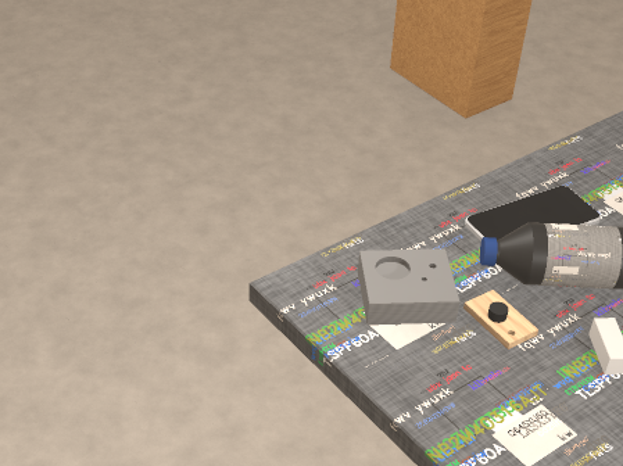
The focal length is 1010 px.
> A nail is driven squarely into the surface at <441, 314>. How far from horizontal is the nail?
0°.
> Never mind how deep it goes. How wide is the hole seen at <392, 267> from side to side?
37 millimeters.
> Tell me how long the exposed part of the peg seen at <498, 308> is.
11 millimeters.
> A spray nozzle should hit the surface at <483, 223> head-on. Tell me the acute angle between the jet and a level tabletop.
89°.
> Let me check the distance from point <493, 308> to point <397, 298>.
99 millimeters.
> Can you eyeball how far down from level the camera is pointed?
39°.
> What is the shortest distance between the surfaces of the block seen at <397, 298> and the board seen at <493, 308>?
12 millimeters.
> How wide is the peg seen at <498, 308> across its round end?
20 millimeters.
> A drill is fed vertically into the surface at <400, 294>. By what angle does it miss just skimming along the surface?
90°.
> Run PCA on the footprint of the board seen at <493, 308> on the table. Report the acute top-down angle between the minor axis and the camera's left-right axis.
35°.
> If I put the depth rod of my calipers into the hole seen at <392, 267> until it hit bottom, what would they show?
7 millimeters.
